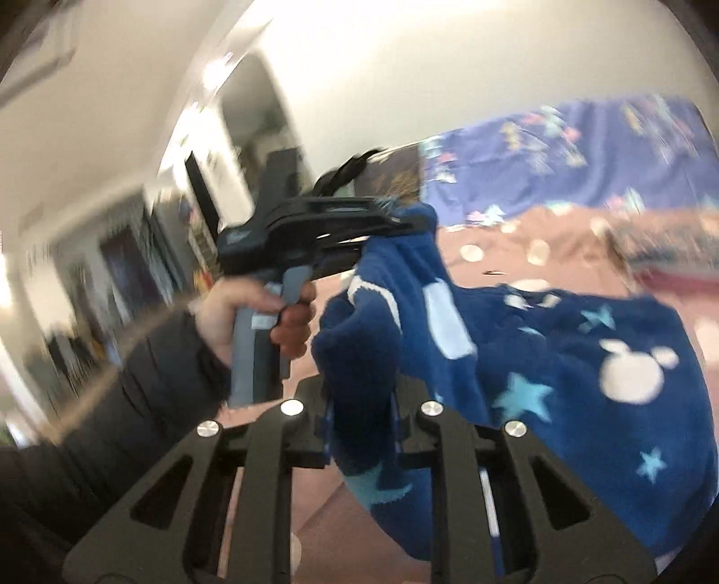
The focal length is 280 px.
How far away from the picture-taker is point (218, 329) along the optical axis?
0.620ft

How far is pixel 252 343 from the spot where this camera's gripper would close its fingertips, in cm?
9.6

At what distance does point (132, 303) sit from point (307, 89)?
13.390 feet

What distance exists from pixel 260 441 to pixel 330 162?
192.3 cm

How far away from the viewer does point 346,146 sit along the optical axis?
1606 millimetres

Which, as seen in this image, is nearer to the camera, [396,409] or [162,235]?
[396,409]

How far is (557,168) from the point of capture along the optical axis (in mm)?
777

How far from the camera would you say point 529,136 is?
2.713 feet

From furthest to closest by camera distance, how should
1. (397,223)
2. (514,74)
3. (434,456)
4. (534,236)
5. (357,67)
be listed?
(357,67), (514,74), (534,236), (397,223), (434,456)

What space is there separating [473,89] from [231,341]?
1.393 m

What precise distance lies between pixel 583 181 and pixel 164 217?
15.568 feet

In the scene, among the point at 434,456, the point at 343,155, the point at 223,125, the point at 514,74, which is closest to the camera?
the point at 434,456

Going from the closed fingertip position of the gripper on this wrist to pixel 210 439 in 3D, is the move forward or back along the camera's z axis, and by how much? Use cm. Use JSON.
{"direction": "back", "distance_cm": 6.8}

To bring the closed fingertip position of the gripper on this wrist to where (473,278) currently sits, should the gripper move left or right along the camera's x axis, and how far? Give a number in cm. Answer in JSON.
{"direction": "right", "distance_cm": 27.9}

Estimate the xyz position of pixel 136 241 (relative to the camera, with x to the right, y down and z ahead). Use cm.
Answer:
(-363.9, -72.7, 334.0)

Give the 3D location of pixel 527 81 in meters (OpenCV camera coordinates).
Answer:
(0.732, -0.899, 0.794)

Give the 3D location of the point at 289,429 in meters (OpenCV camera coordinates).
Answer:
(-0.021, 0.042, 0.071)

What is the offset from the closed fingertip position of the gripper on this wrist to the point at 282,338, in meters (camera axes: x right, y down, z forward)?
(-0.057, 0.001, 0.061)

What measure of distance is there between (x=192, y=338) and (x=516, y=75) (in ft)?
4.678

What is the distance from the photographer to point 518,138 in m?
0.861

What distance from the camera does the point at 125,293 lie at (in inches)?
127.31

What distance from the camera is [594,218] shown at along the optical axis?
0.514m

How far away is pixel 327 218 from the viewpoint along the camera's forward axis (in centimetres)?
15.9

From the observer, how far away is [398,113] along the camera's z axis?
50.44 inches

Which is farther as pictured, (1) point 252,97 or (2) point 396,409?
(1) point 252,97

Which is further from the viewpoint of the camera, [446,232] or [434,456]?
[446,232]

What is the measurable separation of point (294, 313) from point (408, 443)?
137mm
